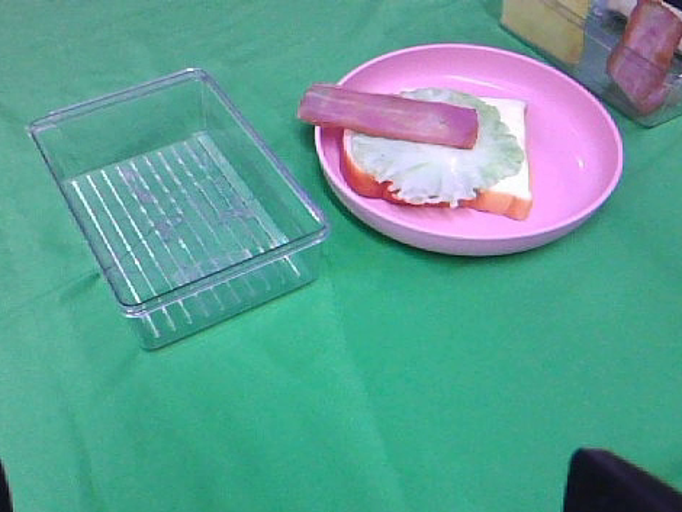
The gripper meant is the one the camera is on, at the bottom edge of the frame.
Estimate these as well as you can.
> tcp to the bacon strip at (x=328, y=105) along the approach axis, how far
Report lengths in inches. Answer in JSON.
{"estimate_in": 17.0}
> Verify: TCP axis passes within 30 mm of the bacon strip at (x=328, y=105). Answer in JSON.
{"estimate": false}
